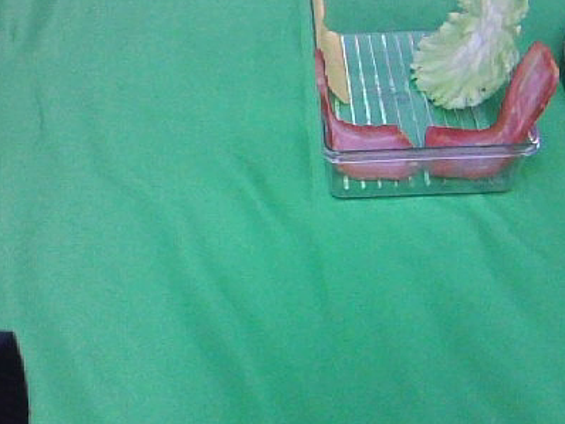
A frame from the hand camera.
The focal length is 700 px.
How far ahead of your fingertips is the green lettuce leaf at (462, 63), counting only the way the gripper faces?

400 mm

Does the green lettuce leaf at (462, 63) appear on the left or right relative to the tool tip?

Right

